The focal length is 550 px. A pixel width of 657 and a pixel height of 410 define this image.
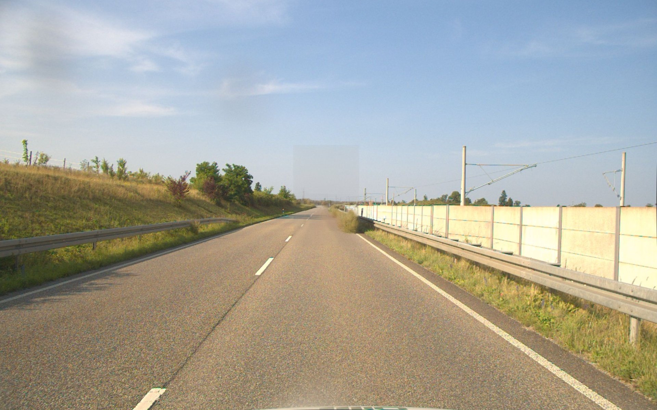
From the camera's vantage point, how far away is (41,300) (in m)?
8.98

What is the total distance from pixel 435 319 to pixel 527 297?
86.2 inches

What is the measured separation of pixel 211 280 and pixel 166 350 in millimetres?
5775

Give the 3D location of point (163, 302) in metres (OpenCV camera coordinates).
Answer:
(-2.73, 1.54, 8.81)

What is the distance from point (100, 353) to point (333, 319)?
3.01 metres

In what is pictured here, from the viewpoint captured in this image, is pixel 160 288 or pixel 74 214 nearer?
pixel 160 288

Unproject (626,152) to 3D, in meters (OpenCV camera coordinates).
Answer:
(23.28, -3.75, 44.02)

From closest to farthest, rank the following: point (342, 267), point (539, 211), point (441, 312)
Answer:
point (441, 312) → point (342, 267) → point (539, 211)

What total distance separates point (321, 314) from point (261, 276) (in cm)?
438

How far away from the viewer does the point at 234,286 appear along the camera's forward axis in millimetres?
10538

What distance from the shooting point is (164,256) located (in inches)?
670

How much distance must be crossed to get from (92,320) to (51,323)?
497mm

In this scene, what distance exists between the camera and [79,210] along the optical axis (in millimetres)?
24891

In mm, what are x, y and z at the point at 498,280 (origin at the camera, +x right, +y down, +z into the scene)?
(3082, 1407, 10371)

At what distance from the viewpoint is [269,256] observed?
17189mm

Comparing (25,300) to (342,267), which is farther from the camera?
(342,267)

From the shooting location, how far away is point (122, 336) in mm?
6409

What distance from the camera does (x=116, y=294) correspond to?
9585 mm

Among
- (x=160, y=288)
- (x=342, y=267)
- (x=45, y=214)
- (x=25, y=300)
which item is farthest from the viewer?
(x=45, y=214)

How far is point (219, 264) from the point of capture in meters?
14.7

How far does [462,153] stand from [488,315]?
121 feet

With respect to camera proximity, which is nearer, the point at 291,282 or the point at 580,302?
the point at 580,302

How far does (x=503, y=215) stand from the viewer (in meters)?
34.3
